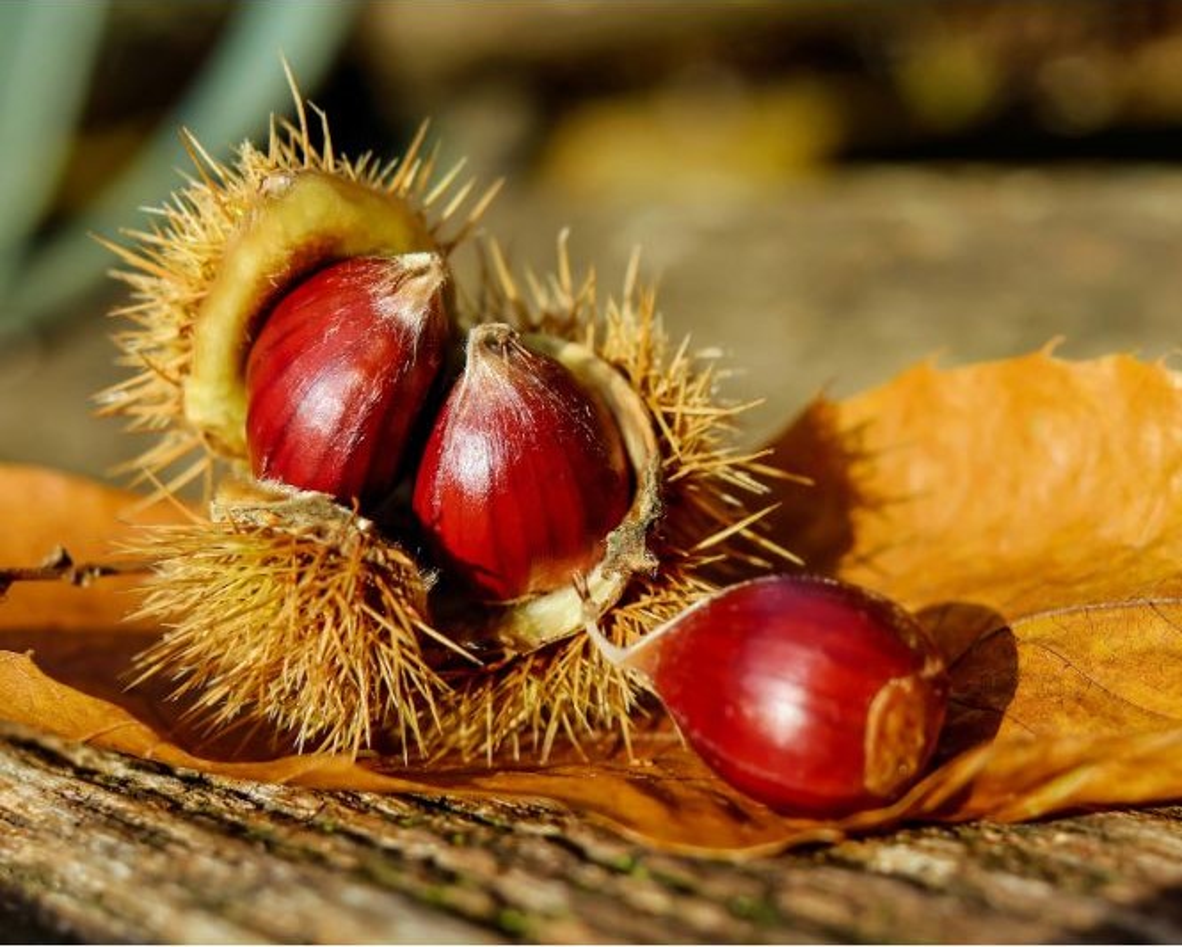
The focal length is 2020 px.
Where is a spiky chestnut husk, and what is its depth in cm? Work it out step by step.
Position in the image: (207, 421)
Endpoints: (121, 251), (633, 683)
Span in the image = √((633 - 121)² + (683 - 251)²) = 670 px
True span ≈ 7.9 cm
Distance from the camera = focal length · true span / span in the image = 2020 · 7.9 / 670 = 23.8 cm
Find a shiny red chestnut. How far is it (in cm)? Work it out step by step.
Position in the image: (798, 690)
Endpoints: (589, 629), (937, 732)
Span in the image = √((937 - 589)² + (732 - 629)²) = 363 px
True span ≈ 3.7 cm
Distance from the camera = focal length · true span / span in the image = 2020 · 3.7 / 363 = 20.6 cm
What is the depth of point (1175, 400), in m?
0.24
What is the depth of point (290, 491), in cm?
22.7
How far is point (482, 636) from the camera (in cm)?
23.4
